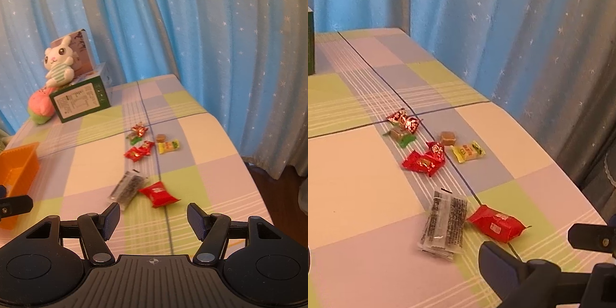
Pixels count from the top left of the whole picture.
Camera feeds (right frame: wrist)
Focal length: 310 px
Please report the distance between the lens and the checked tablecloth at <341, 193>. 13.6 inches.
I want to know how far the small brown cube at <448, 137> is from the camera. 18.2 inches.
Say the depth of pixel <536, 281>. 3.4 inches.
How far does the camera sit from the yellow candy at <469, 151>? 17.6 inches.
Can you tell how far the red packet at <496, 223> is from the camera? 13.5 inches.
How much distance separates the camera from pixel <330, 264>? 10.8 inches.
